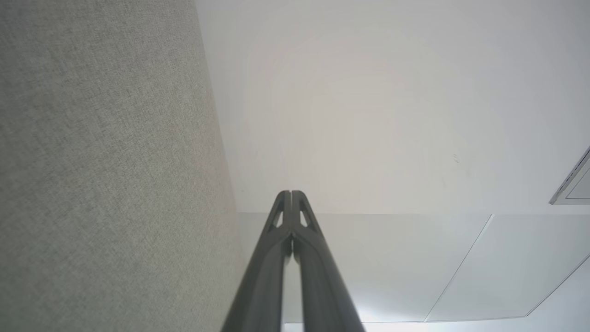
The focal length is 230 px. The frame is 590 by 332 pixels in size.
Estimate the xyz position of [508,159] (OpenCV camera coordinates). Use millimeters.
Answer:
(428, 0, 430)

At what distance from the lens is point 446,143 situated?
42.0cm

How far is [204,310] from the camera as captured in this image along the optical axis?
0.29 m

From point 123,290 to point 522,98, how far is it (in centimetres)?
59.2

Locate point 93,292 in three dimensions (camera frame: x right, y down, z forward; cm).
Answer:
(-12.7, 8.5, 13.6)

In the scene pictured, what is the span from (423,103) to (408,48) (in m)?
0.10

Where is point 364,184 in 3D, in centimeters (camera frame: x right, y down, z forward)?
(15.4, 5.5, 48.8)

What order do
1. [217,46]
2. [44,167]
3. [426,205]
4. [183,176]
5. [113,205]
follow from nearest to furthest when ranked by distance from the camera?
[44,167] → [113,205] → [183,176] → [217,46] → [426,205]

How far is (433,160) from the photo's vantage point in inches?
17.37

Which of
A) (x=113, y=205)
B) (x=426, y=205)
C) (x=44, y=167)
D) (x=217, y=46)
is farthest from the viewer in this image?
(x=426, y=205)

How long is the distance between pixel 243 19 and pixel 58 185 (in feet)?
1.20

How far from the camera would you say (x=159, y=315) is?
0.20 m

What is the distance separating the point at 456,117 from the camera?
1.288ft

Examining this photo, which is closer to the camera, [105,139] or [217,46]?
[105,139]

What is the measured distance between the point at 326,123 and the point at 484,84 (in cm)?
26.7

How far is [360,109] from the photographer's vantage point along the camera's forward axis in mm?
395

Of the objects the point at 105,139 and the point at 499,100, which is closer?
the point at 105,139

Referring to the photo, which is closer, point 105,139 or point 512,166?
point 105,139

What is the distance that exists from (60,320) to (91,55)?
0.16 meters

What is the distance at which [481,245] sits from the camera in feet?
1.86

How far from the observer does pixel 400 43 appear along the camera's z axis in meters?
0.34

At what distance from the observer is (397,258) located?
0.62 m

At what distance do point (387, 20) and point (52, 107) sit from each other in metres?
0.41
